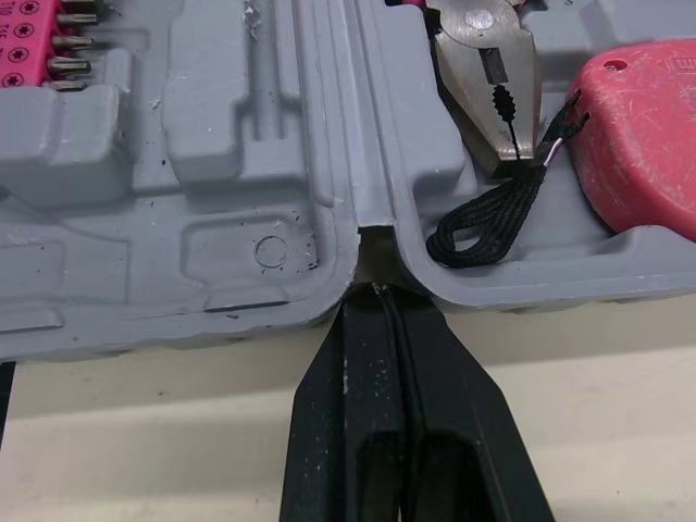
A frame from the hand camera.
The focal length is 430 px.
Operator: What depth would a depth sensor at the camera report for the point at (211, 284)? Roughly is fine.
Robot: 10 centimetres
Operator: depth check: the point at (600, 278) beyond the point at (645, 29)?
Robot: nope
Operator: Depth estimate for the point at (244, 459), please. Roughly is fine.
Robot: 9 centimetres
Operator: Give me the direct distance from the point at (645, 29) to the point at (407, 216). Roughly is fine.
Robot: 9 centimetres
